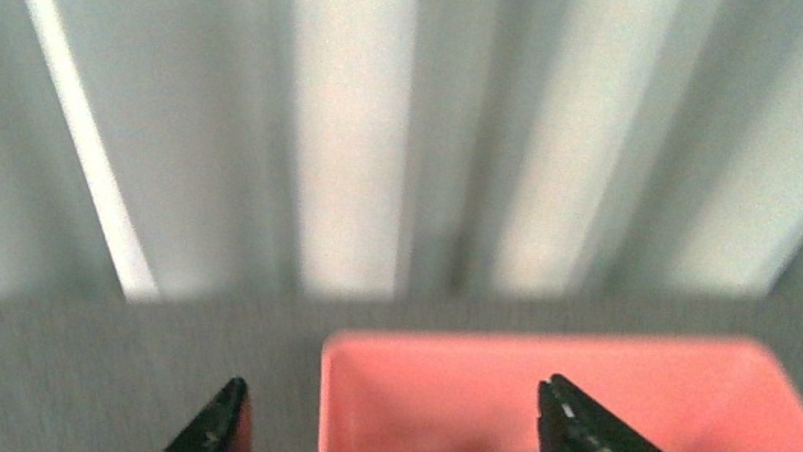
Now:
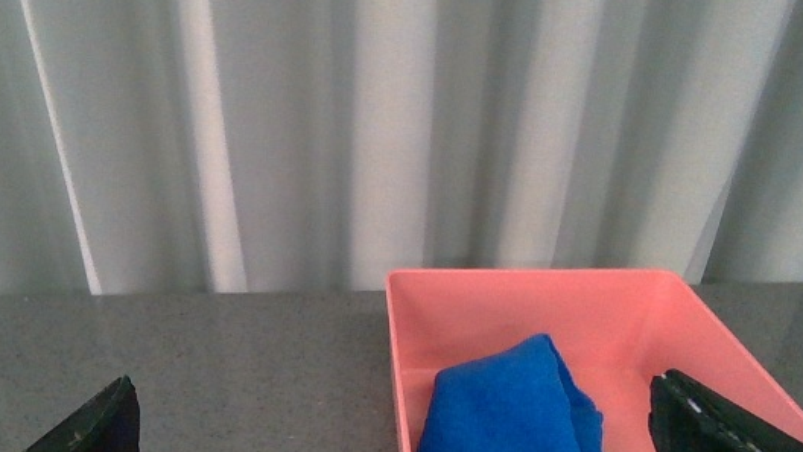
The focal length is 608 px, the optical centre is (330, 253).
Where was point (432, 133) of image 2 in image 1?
[412, 96]
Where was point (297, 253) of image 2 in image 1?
[225, 244]
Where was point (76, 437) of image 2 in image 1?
on the gripper
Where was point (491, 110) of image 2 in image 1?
[505, 60]
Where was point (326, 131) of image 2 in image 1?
[253, 86]
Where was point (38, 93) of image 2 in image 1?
out of view
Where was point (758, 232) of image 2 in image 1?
out of view
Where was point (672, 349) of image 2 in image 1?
out of view
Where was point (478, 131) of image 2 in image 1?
[482, 90]
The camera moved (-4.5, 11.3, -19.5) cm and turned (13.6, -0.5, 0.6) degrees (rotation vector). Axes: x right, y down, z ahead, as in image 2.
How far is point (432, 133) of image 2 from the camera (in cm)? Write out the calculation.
Match in image 1: (412, 96)
Lens distortion: small
Without the rotation = (412, 96) rotated by (-13.6, 0.5, -0.6) degrees = (414, 243)
Disparity in y = 243 − 133 = 110 px
Pixels from centre = 243 − 253 = -10 px
Depth = (focal length × move down − pixels from centre × move ahead) ÷ disparity = (608 × 11.3 − (-10) × (-19.5)) ÷ 110 = (6870.4 − 195) ÷ 110 = 6675.4 ÷ 110 = 60.7 cm
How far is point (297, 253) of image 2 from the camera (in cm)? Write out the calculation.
Match in image 1: (225, 244)
Lens distortion: small
Without the rotation = (225, 244) rotated by (-13.6, 0.5, -0.6) degrees = (229, 392)
Disparity in y = 392 − 253 = 139 px
Pixels from centre = 392 − 253 = 139 px
Depth = (focal length × move down − pixels from centre × move ahead) ÷ disparity = (608 × 11.3 − 139 × (-19.5)) ÷ 139 = (6870.4 − (-2710.5)) ÷ 139 = 9580.9 ÷ 139 = 68.9 cm
